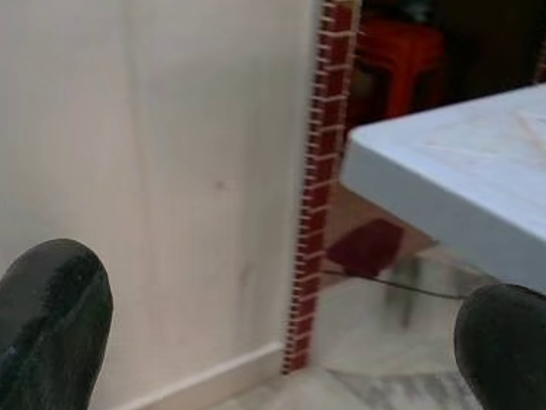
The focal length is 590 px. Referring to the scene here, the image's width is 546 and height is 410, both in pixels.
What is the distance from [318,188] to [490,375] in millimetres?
933

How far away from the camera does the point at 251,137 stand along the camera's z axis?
0.933 metres

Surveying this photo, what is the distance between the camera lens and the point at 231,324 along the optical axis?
107.5 cm

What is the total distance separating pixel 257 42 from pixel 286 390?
682 mm

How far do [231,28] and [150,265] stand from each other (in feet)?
1.212

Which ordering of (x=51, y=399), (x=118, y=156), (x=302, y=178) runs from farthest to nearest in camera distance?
(x=302, y=178), (x=118, y=156), (x=51, y=399)

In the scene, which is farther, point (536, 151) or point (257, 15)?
point (257, 15)

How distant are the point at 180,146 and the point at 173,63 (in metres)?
0.117

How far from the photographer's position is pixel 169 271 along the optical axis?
0.940 metres

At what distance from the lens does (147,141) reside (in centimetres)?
83.8

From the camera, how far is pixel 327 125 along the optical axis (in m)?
0.980

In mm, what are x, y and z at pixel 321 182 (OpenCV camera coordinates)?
(82, -37, 1024)

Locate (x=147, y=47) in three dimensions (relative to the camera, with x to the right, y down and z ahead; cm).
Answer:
(-16.5, -20.6, 79.3)

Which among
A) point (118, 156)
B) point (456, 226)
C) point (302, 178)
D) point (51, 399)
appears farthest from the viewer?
point (302, 178)

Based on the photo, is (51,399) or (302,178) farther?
(302,178)

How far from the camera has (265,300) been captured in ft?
3.618

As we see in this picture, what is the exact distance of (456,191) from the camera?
0.409 meters

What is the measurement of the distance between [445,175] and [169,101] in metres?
0.502

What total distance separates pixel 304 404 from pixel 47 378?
114.7 centimetres

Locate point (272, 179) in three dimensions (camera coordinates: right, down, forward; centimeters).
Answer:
(-0.2, -4.1, 98.9)

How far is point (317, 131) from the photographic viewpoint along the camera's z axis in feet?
3.190

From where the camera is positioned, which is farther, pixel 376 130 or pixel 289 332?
pixel 289 332

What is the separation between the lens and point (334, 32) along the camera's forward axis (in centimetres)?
91.8
